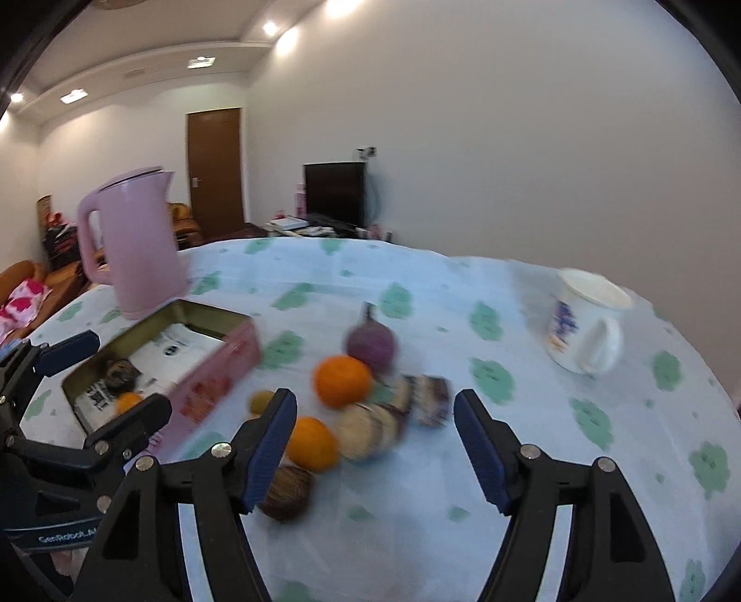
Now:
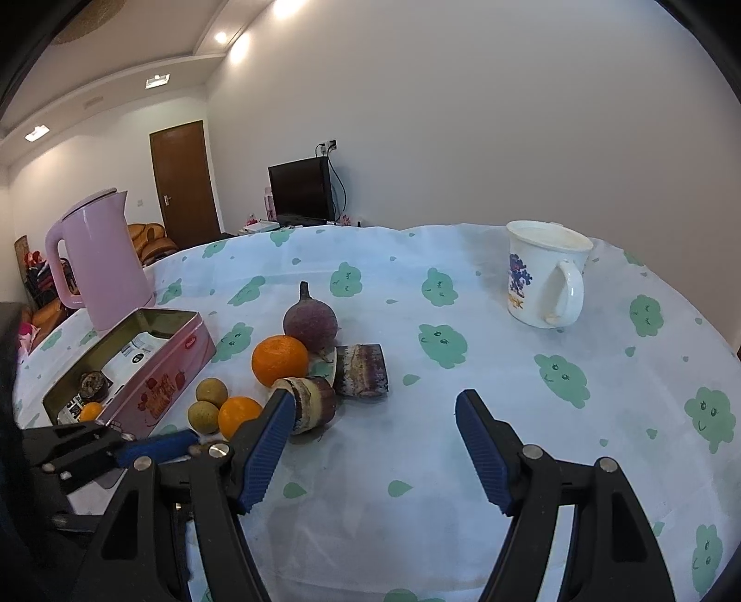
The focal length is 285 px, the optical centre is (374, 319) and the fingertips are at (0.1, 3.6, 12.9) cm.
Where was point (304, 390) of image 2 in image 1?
[383, 420]
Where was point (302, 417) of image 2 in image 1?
[376, 444]
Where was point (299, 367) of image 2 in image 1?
[363, 391]
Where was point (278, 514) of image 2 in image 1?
[343, 535]
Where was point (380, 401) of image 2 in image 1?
[440, 431]
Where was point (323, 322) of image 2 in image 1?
[389, 348]
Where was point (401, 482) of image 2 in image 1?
[459, 508]
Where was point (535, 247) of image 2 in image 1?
[586, 301]
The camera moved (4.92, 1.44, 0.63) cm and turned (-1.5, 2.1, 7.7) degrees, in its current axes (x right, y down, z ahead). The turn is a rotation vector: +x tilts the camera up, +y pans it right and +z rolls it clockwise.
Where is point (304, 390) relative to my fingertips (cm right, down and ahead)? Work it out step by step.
In image 1: (383, 420)
Lens distortion: small
With the camera's turn undone = (383, 420) rotated by (1.5, -2.1, -7.7) degrees = (385, 410)
Shift in x = 385 - 304 = 81 px
Pixels from centre = 385 - 374 = 11 px
Depth = (focal length * move right - pixels from centre * move ahead) / shift = (285 * 4.92 - 11 * 0.63) / 81 = (1402.2 - 6.93) / 81 = 1395.27 / 81 = 17.2 cm
Right of the camera: about -4.4 cm
Down from the camera: about 4.5 cm
From the fingertips = (right, down, depth) - fingertips = (-4.4, 4.5, 17.2) - (0.1, 3.6, 12.9) = (-4.5, 0.9, 4.3) cm
Would the fingertips close on that exact spot? no
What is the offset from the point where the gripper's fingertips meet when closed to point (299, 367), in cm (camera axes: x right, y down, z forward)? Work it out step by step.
In image 1: (363, 391)
Lens distortion: small
With the camera's turn undone = (363, 391) rotated by (1.5, -2.1, -7.7) degrees = (362, 385)
Shift in x = 362 - 299 = 63 px
Pixels from centre = 362 - 374 = -12 px
Depth = (focal length * move right - pixels from centre * move ahead) / shift = (285 * 4.92 - (-12) * 0.63) / 63 = (1402.2 - (-7.56)) / 63 = 1409.76 / 63 = 22.4 cm
Right of the camera: about -6.1 cm
Down from the camera: about 3.9 cm
From the fingertips = (right, down, depth) - fingertips = (-6.1, 3.9, 22.4) - (0.1, 3.6, 12.9) = (-6.2, 0.3, 9.5) cm
Would the fingertips close on that exact spot? no
